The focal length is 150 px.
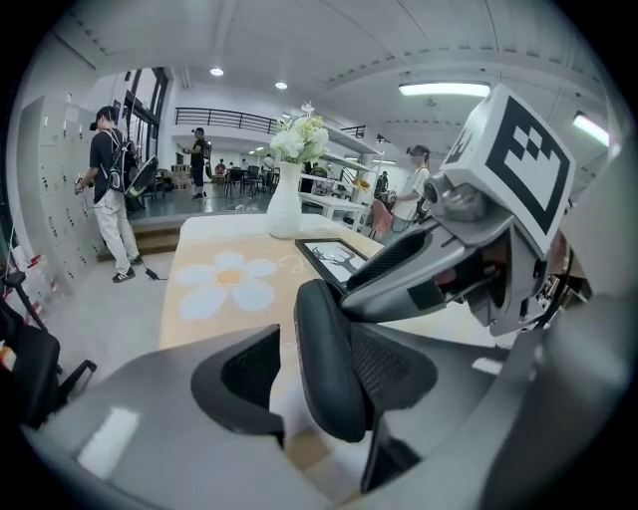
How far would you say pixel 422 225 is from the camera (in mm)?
124

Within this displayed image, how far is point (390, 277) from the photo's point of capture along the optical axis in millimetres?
96

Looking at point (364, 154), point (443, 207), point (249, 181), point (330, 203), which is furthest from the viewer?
point (249, 181)

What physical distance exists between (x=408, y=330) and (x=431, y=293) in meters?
0.17

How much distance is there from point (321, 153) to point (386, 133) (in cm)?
433.3

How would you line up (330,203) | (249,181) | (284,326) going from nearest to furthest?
1. (284,326)
2. (330,203)
3. (249,181)

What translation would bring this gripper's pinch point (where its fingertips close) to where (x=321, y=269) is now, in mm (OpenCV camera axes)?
(4, -19, 183)

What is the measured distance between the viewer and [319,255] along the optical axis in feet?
1.14

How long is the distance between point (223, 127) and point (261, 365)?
5.91 m

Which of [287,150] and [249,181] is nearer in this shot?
[287,150]

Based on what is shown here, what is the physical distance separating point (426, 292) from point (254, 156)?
5.62m

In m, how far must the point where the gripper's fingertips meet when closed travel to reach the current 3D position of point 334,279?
0.16

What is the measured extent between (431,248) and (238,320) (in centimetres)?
21.3

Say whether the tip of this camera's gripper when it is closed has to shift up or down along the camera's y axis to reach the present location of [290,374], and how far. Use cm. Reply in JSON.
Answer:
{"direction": "down", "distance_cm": 7.0}

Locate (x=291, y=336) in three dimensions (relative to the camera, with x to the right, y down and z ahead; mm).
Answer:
(-29, 103, 167)

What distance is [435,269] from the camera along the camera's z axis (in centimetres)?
7.1

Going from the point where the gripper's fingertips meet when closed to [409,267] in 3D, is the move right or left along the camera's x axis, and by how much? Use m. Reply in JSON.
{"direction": "right", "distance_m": 0.053}

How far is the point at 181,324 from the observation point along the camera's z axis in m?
0.14

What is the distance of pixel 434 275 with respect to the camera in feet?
0.23

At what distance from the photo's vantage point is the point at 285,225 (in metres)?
0.40

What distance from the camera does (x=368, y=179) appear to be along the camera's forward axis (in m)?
3.19

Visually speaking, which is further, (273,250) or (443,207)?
(273,250)

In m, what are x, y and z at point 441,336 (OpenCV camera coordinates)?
(0.206, 0.138, 0.184)

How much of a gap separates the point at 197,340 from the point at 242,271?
0.14 meters

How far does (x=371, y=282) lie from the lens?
4.28 inches

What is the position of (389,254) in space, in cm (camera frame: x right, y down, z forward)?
(7.4, 0.2, 14.1)

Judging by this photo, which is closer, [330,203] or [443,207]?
[443,207]
